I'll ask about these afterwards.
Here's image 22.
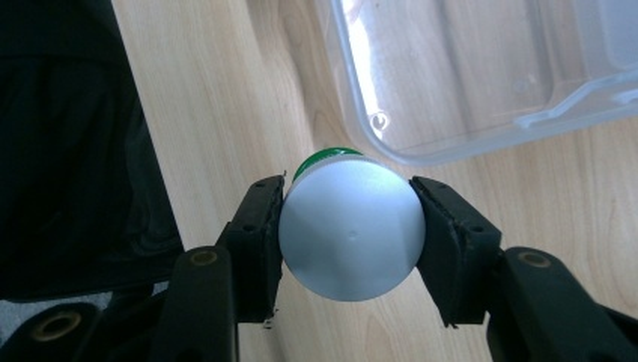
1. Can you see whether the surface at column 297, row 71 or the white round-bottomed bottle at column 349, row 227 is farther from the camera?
surface at column 297, row 71
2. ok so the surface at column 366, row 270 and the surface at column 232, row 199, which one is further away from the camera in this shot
surface at column 232, row 199
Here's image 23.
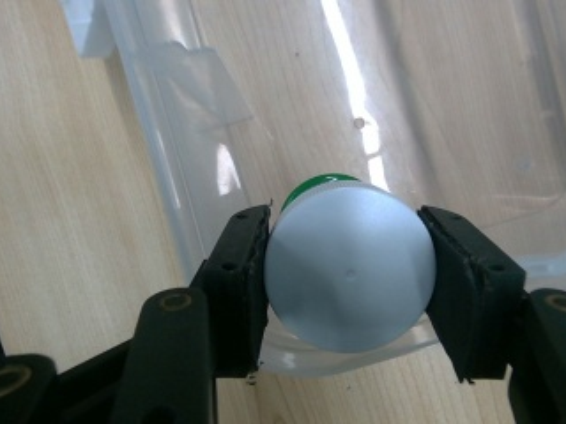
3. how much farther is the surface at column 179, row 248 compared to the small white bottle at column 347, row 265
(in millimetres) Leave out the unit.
126
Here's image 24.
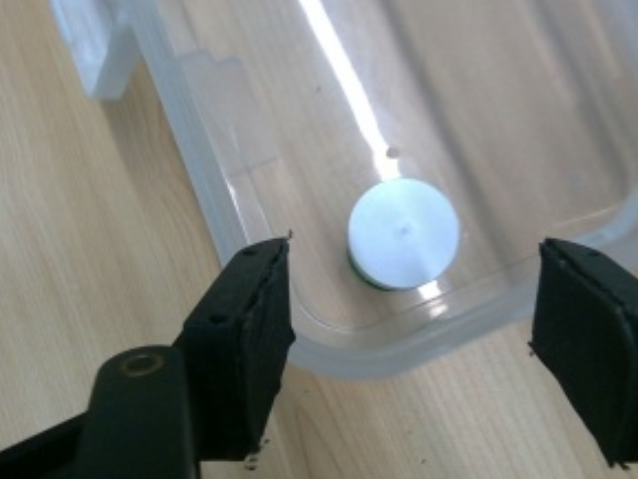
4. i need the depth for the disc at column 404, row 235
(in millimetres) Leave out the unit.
169
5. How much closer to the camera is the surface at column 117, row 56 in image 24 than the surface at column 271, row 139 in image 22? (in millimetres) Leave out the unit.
92
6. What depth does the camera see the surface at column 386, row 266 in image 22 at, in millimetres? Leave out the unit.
88
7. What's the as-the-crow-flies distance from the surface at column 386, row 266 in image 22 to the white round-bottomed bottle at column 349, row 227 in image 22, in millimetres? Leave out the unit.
15
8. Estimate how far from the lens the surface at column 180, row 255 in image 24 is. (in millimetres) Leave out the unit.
230
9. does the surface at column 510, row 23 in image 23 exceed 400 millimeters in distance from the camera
no
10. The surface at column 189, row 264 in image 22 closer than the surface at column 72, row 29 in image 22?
yes
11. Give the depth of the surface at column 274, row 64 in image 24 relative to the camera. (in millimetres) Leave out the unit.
241
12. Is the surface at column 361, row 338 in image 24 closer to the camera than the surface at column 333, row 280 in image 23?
no
